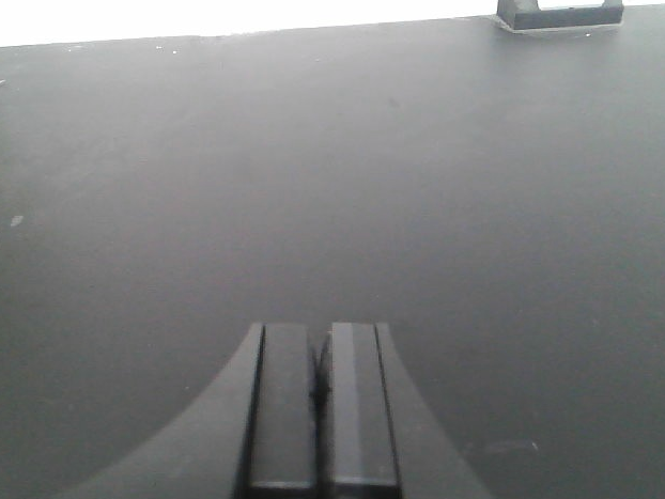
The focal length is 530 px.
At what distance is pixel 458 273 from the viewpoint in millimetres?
321

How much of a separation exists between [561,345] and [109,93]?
0.58m

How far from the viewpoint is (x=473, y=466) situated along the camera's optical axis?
23.9 centimetres

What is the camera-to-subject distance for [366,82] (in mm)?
605

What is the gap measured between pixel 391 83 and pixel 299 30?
335 mm

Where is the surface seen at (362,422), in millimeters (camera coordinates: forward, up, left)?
(86, -28, -5)

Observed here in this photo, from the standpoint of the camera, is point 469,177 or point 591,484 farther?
point 469,177

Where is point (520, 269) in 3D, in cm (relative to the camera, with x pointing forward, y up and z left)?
(31.8, -1.2, -11.1)

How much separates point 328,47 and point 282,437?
0.73 m

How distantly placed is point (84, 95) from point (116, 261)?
380 millimetres

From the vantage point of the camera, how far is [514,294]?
29.6 centimetres

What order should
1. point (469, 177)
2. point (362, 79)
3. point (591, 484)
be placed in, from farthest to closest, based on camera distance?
1. point (362, 79)
2. point (469, 177)
3. point (591, 484)

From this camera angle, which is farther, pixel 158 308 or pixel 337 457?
pixel 158 308

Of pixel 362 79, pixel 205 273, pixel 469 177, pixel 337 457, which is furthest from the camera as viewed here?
pixel 362 79

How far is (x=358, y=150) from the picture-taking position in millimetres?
471

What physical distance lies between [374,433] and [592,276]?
0.881 feet

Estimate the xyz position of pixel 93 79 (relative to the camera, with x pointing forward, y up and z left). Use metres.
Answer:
(0.690, 0.226, 0.317)

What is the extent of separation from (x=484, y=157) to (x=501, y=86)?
0.17 meters

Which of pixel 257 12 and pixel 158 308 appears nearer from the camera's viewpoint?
pixel 158 308

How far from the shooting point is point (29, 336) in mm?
326

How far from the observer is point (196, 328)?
295 millimetres

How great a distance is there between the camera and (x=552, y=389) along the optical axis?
0.895 feet

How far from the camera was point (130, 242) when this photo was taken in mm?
373
